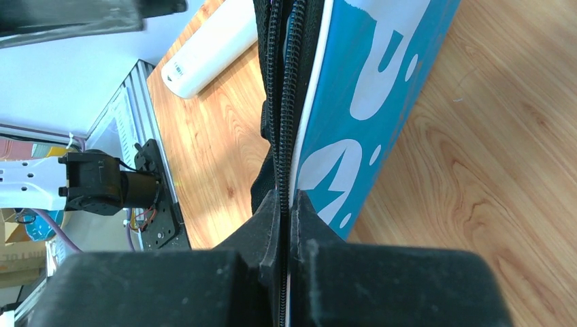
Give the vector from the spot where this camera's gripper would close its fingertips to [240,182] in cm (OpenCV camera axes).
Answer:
(-5.8, 1.1, 26.6)

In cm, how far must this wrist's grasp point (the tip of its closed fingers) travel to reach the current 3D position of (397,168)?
18.4

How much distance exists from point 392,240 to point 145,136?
50.3 centimetres

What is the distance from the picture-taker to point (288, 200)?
0.117 metres

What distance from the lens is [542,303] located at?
0.216 meters

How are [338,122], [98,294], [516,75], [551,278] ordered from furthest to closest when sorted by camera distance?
1. [516,75]
2. [551,278]
3. [338,122]
4. [98,294]

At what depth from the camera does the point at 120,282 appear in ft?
0.104

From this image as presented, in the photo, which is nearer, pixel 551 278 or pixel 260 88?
pixel 551 278

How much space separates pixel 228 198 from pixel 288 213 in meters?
0.331

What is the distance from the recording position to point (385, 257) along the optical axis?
0.033 meters

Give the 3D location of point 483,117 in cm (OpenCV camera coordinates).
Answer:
(17.3, -3.9, 25.3)

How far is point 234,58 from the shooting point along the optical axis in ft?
1.443

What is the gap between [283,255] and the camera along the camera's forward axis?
0.096 metres

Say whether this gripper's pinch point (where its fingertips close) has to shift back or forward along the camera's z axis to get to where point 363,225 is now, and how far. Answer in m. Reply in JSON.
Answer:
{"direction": "forward", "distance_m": 0.155}

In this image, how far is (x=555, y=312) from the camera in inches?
8.34

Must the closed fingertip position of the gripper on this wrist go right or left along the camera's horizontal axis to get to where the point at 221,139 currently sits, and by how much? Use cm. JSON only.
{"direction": "left", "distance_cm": 9.3}

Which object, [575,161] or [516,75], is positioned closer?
[575,161]

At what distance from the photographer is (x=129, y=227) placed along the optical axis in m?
0.553

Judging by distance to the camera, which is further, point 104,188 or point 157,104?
point 157,104

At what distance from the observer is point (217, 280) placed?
0.105 feet

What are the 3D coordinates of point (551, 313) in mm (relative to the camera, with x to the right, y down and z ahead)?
(195, 111, 213)

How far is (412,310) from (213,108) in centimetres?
47.2

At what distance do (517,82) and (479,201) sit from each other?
0.343 ft

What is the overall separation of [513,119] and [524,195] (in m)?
0.063

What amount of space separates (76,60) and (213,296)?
731mm

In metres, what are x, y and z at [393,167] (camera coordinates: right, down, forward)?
(0.109, 0.006, 0.293)

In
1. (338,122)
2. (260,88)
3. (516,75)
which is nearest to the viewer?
(338,122)
